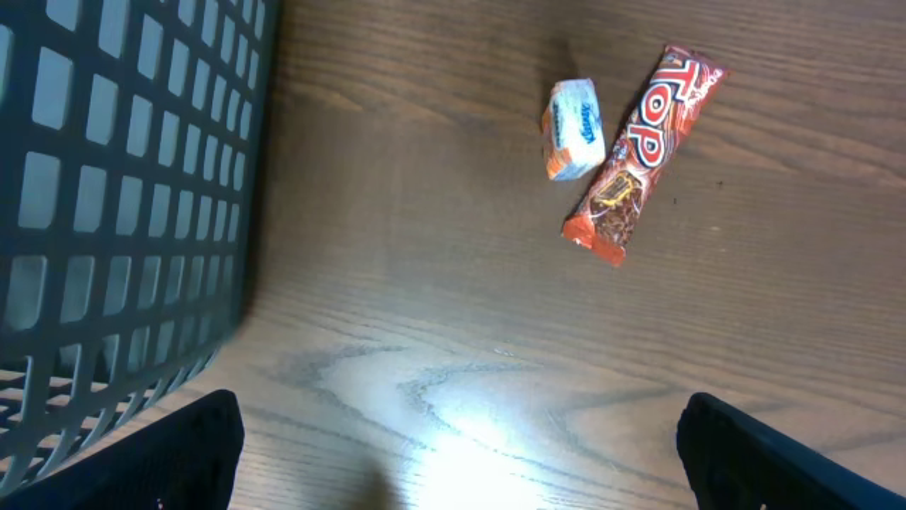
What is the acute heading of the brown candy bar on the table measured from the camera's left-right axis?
Approx. 60 degrees
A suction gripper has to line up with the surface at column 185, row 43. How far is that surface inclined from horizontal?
Approx. 83 degrees
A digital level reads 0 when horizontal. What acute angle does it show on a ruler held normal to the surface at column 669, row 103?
Approx. 84 degrees
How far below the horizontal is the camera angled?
Approx. 87 degrees
